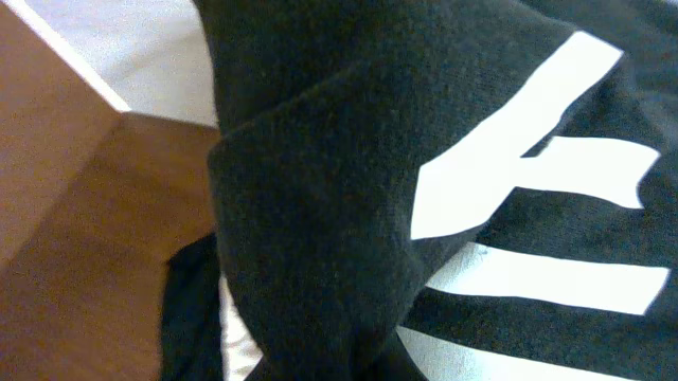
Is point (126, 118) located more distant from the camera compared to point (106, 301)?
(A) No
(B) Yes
B

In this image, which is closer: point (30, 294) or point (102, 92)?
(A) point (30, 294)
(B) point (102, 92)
A

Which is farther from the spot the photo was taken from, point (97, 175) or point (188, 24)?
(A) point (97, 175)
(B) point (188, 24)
A

